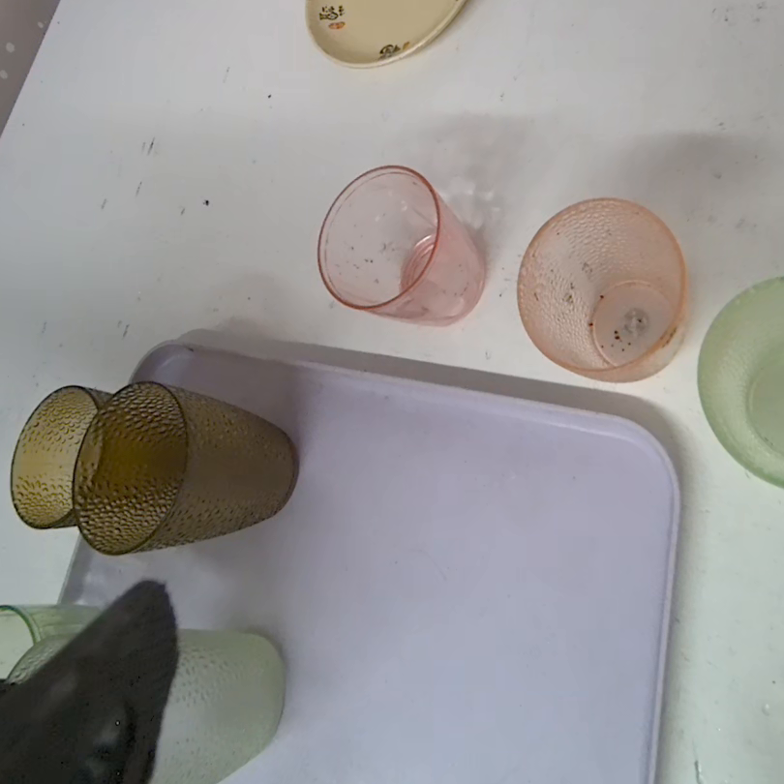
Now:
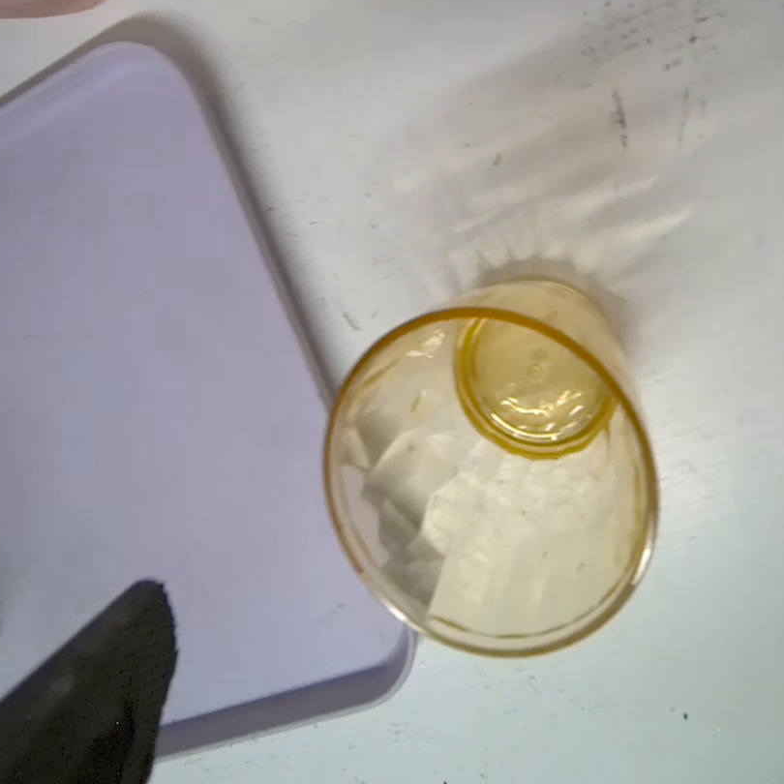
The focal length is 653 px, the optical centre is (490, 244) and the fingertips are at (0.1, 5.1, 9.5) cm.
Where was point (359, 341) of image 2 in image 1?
out of view
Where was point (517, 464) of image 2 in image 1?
out of view
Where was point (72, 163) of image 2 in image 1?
[536, 464]
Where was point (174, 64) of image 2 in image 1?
[672, 467]
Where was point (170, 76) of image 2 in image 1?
[664, 472]
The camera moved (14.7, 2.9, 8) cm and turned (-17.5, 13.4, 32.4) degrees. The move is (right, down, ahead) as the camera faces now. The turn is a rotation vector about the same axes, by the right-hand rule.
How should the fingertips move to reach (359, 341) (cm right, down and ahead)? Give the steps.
Match in image 1: out of view, so can't triangulate
Estimated depth ≈ 25.9 cm
Right of the camera ≈ -5.2 cm
Down from the camera ≈ 3.6 cm
From the fingertips = (right, down, depth) - fingertips = (-5.2, 3.6, 25.9) - (0.1, 5.1, 9.5) = (-5.3, -1.5, 16.4) cm
Between the fingers? no
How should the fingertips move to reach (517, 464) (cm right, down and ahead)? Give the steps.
Match in image 1: out of view, so can't triangulate
Estimated depth ≈ 24.4 cm
Right of the camera ≈ 1.0 cm
Down from the camera ≈ 7.7 cm
From the fingertips = (right, down, depth) - fingertips = (1.0, 7.7, 24.4) - (0.1, 5.1, 9.5) = (0.9, 2.6, 14.9) cm
Between the fingers? no
